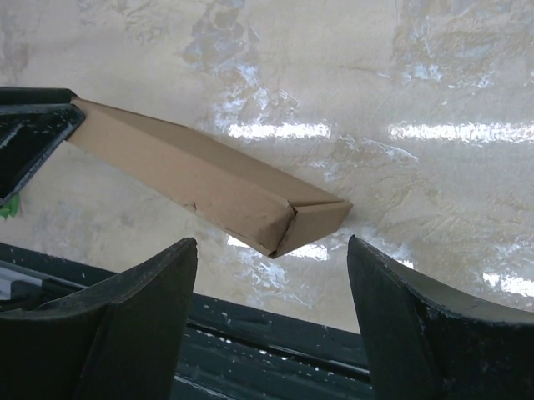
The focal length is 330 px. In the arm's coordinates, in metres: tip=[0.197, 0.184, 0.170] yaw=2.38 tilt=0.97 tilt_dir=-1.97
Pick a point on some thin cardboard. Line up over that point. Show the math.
Thin cardboard: at (265, 207)
Going straight down, the gripper lands at: (354, 226)
Gap right in the picture: about -0.014 m
Gap up in the picture: about 0.017 m
Picture right, in the arm's axes = (cos(yaw), sin(yaw)) = (cos(2.38), sin(2.38)) = (-0.724, 0.690)
Picture up, in the arm's axes = (-sin(yaw), cos(yaw)) = (-0.690, -0.724)
Move = gap right * picture right + gap up * picture up = -0.014 * (-0.724, 0.690) + 0.017 * (-0.690, -0.724) = (-0.002, -0.022) m
Goal = tip + move = (0.197, 0.184) + (-0.002, -0.022) = (0.195, 0.162) m
Length of the move = sqrt((-0.002)^2 + (-0.022)^2) = 0.022 m
Lined up already (within 0.02 m)? 0.022 >= 0.02, so no
